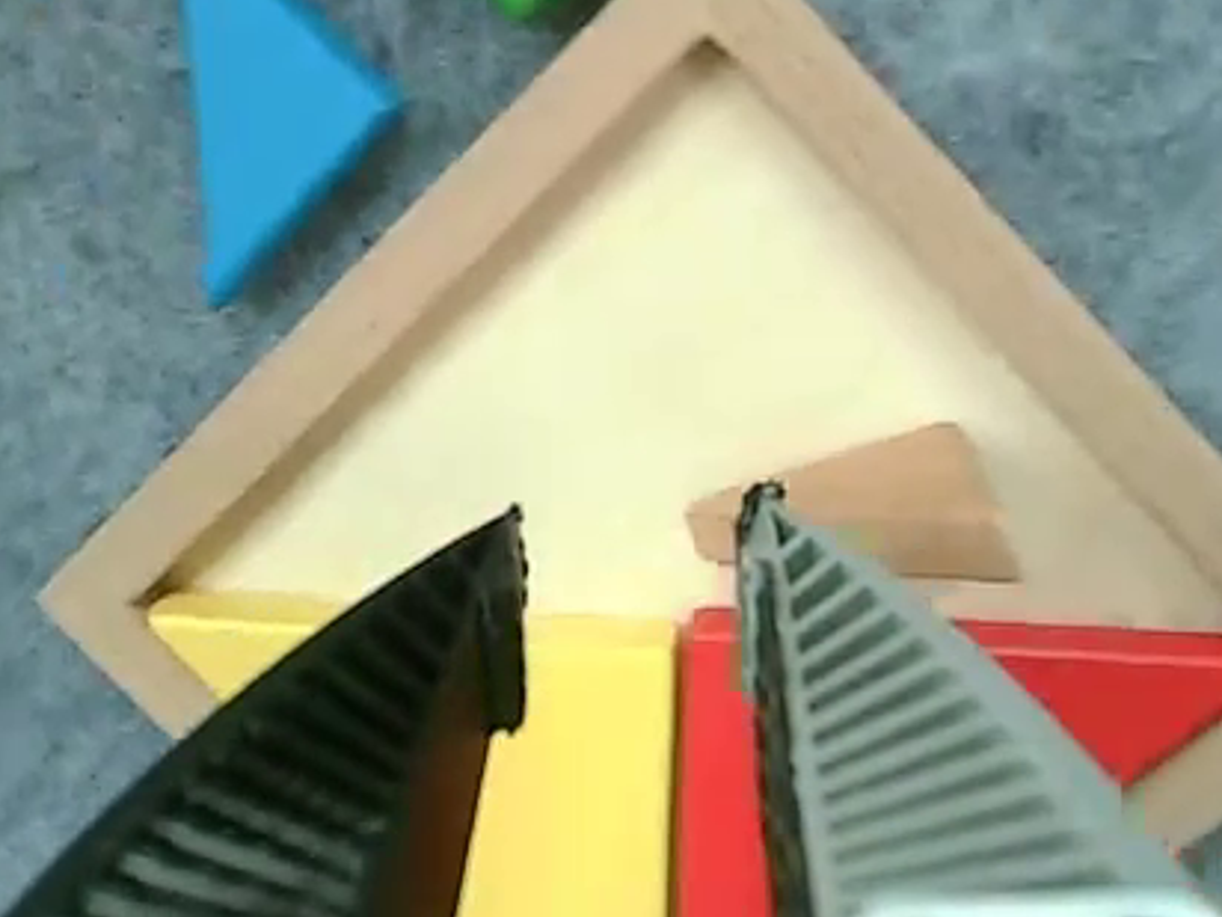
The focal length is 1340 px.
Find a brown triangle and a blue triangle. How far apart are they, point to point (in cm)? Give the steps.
Brown triangle: pixel (906, 494), depth: about 16.2 cm
Blue triangle: pixel (286, 99), depth: about 15.8 cm
Offset in the image plane: about 8.7 cm
Depth offset = 16.2 - 15.8 = 0.4 cm
Straight-line distance = sqrt(offset in the image plane^2 + depth offset^2) = sqrt(8.7^2 + 0.4^2) = 8.7 cm
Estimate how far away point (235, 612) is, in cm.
17.4
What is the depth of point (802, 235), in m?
0.160
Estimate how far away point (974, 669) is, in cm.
10.0
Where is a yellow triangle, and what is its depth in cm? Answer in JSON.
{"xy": [562, 900], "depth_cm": 17.5}
